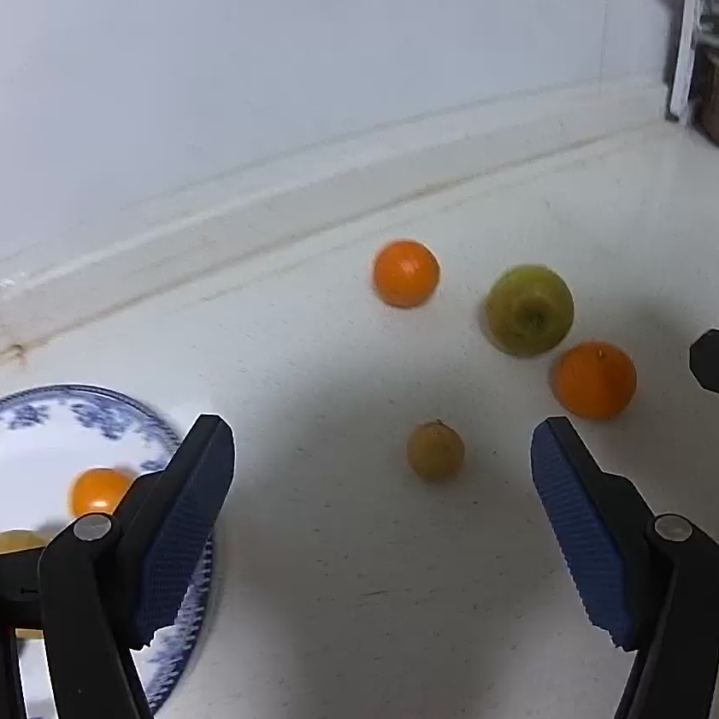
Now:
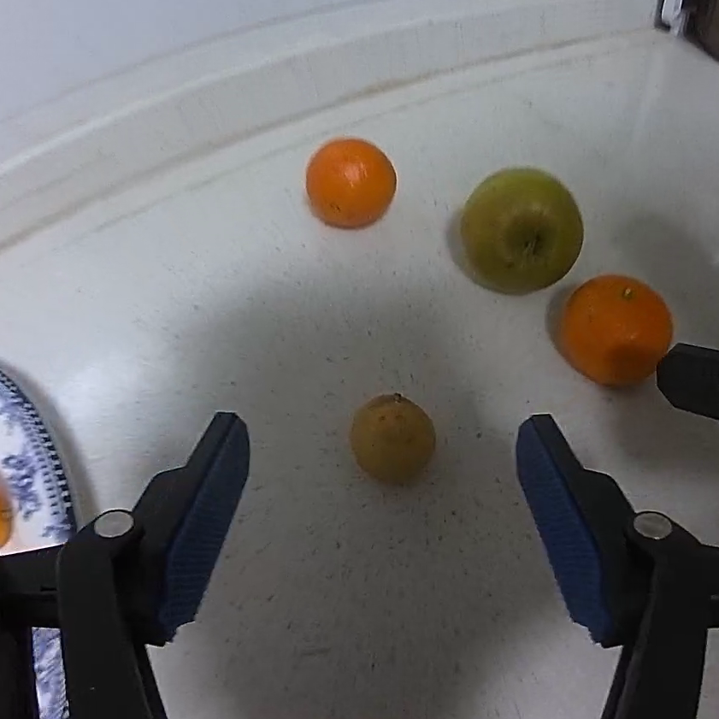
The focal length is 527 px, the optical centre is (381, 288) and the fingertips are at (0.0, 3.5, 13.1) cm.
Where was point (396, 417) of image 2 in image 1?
[437, 434]
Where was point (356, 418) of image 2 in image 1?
[409, 438]
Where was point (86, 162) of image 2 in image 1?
[193, 246]
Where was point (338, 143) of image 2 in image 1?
[396, 244]
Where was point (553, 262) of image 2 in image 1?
[551, 334]
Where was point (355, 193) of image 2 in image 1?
[409, 283]
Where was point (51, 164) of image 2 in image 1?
[164, 245]
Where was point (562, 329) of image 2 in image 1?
[558, 381]
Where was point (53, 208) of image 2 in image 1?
[164, 280]
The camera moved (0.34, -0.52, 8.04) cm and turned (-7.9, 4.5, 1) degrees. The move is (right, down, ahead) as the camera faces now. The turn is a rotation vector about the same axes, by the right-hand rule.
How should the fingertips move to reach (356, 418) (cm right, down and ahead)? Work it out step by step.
In image 1: (409, 438)
Lens distortion: small
Corrected for the turn = (409, 438) rotated by (7.9, -4.5, -1) degrees = (369, 362)
Parallax in y = 362 - 418 = -56 px
Pixels from centre = 362 - 288 = 74 px
Depth = (focal length * move down - pixels from centre * move ahead) / parallax = (527 * (-0.52) - 74 * 8.04) / (-56) = (-274.04 - 594.96) / (-56) = -869 / (-56) = 15.5 cm
Right of the camera = (x - centre x) * depth / focal length = (356 - 381) * 15.5 / 527 = -0.7 cm
Down from the camera = (y - centre y) * depth / focal length = (418 - 288) * 15.5 / 527 = 3.8 cm
From the fingertips = (right, down, depth) - fingertips = (-0.7, 3.8, 15.5) - (0.0, 3.5, 13.1) = (-0.7, 0.3, 2.4) cm
Would the fingertips close on that exact spot? no
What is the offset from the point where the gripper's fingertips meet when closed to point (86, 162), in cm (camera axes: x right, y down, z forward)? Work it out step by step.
In image 1: (193, 246)
Lens distortion: too large to triangulate
Depth ~ 24.9 cm
Right of the camera ~ -16.1 cm
Down from the camera ~ -6.8 cm
From the fingertips = (right, down, depth) - fingertips = (-16.1, -6.8, 24.9) - (0.0, 3.5, 13.1) = (-16.1, -10.3, 11.8) cm
Would the fingertips close on that exact spot? no
